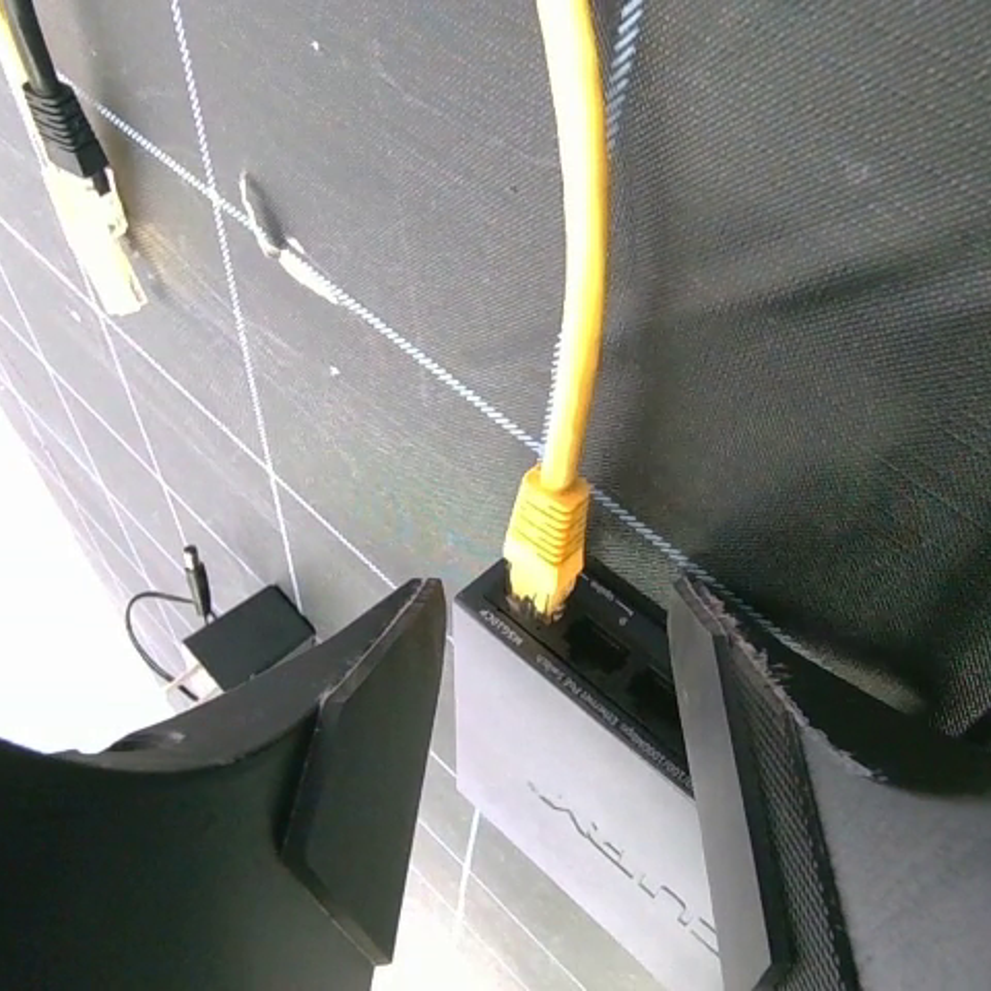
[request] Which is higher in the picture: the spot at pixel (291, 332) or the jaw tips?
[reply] the spot at pixel (291, 332)
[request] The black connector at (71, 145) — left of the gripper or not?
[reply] yes
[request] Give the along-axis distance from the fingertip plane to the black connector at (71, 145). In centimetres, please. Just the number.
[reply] 12
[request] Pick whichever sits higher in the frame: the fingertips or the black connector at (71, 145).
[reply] the black connector at (71, 145)
